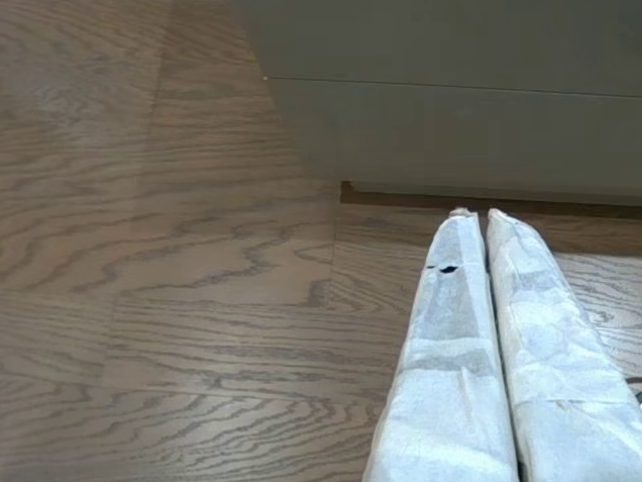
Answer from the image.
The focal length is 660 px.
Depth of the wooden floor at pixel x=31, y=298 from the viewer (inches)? 40.1 inches or so.
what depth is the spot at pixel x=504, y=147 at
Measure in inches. Approximately 30.1 inches.
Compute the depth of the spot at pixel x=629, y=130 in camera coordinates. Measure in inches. Looks like 27.1 inches.
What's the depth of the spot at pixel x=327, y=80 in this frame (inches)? Roughly 27.0 inches from the viewpoint.
